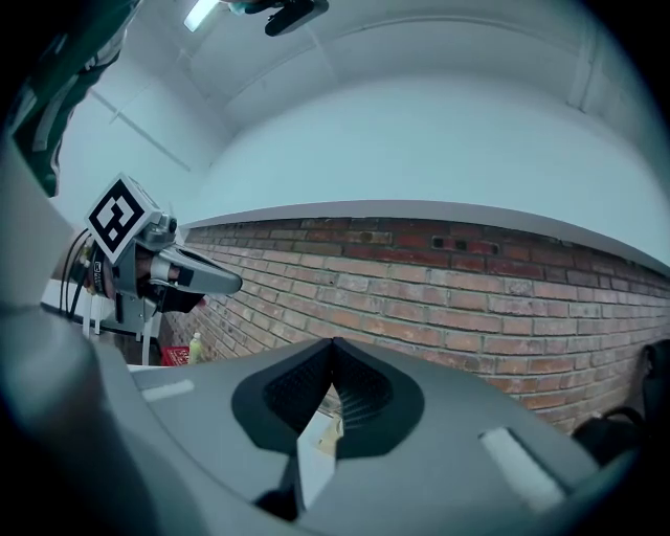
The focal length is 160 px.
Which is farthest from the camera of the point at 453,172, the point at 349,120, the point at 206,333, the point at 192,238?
the point at 192,238

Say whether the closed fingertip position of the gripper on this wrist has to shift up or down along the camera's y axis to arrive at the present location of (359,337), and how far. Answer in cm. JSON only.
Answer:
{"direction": "down", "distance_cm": 17.4}

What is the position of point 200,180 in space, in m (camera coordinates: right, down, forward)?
(-1.769, -1.092, 1.556)

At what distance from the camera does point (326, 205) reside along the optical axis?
1.733ft

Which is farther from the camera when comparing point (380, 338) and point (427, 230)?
point (427, 230)

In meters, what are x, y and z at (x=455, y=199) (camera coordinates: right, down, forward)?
(0.318, -0.170, 0.342)

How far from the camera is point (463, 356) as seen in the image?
329mm

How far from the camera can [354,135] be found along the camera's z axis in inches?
22.98

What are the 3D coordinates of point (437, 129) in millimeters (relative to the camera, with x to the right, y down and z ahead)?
(391, -519, 436)

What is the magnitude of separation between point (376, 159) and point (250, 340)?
0.88 meters

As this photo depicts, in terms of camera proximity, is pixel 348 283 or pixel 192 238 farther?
pixel 192 238

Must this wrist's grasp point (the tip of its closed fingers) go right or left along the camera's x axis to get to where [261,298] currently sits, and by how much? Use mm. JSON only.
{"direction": "left", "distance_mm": 324}

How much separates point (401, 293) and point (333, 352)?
0.41m

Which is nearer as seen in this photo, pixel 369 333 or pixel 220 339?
pixel 369 333

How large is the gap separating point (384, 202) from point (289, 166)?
1.722ft

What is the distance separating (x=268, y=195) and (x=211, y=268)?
0.64 metres

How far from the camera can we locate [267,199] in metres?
0.65

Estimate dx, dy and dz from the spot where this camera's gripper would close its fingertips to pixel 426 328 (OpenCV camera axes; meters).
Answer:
(0.266, 0.130, 0.290)

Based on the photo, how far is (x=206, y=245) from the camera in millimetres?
1079

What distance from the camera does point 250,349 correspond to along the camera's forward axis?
59.0 cm

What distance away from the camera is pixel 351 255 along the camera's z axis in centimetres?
56.3

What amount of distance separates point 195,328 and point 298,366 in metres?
1.24

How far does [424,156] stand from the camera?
0.42 meters

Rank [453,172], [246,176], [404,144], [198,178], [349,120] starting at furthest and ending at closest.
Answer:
[198,178]
[246,176]
[349,120]
[404,144]
[453,172]

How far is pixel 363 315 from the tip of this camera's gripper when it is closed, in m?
0.40

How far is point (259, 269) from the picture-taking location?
72.5 centimetres

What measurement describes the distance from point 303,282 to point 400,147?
2.037ft
